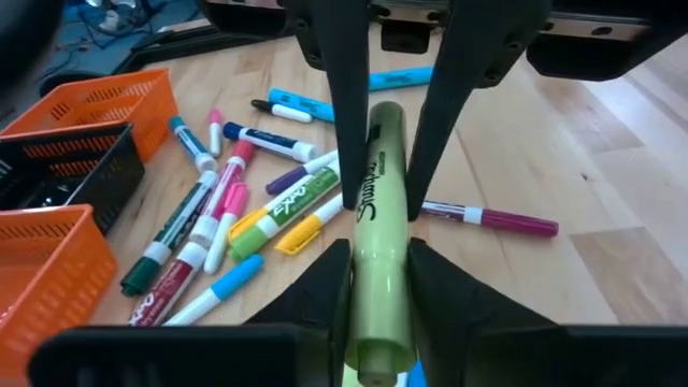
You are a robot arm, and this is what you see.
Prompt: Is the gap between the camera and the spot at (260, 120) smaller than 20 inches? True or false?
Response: True.

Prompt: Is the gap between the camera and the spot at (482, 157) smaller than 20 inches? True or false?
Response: True.

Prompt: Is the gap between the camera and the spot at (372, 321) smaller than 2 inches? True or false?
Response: False.

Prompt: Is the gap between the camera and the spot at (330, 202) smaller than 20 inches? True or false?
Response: True.

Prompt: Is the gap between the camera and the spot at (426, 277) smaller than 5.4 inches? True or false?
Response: True.

